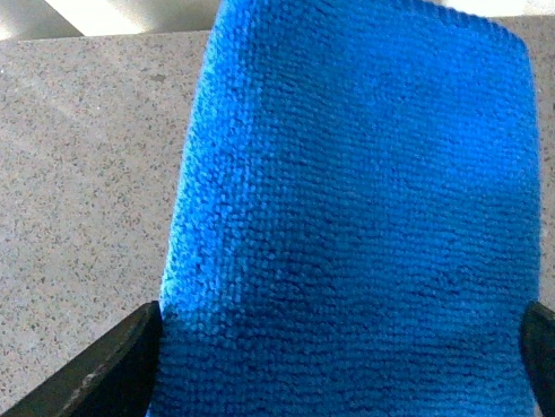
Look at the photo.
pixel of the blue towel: [353, 173]
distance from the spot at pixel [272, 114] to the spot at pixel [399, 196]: 0.04 m
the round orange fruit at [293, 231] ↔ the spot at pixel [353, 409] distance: No round orange fruit in view
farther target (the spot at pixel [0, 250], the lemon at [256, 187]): Not in frame
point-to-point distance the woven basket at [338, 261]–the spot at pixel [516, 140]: Can't see any woven basket
